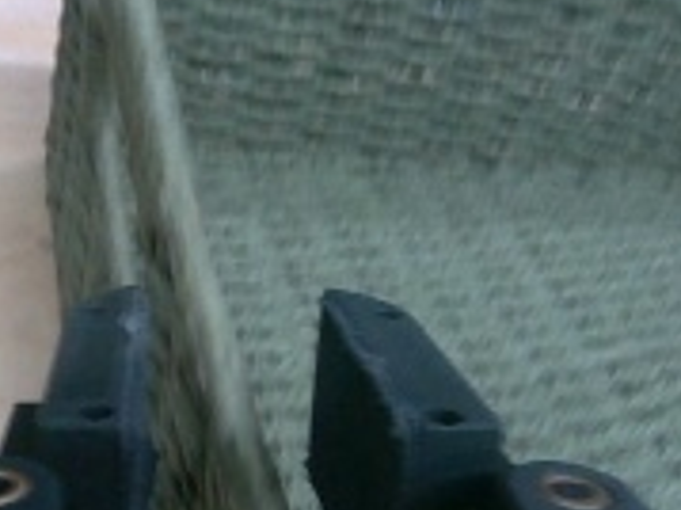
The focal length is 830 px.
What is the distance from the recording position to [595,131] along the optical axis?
0.380m

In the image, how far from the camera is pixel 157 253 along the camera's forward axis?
5.05 inches

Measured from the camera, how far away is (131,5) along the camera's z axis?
175 mm

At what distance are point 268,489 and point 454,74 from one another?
274 millimetres

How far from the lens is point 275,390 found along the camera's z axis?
24.6 centimetres

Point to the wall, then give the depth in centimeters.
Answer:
[169, 241], 11.9 centimeters

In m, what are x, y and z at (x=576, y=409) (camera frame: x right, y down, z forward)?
(0.074, 0.050, 0.284)

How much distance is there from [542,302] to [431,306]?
0.149 feet

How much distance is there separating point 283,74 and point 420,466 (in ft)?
0.811

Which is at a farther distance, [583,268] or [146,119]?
[583,268]

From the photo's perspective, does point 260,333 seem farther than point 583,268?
No

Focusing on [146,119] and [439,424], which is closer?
[439,424]

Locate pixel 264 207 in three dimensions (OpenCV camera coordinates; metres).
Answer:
(-0.028, -0.017, 0.305)

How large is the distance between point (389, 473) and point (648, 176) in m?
0.351

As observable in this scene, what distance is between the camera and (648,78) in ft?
1.226

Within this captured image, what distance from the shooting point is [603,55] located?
358 mm

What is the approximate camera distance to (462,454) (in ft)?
0.265

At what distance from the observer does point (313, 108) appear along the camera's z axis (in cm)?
32.3
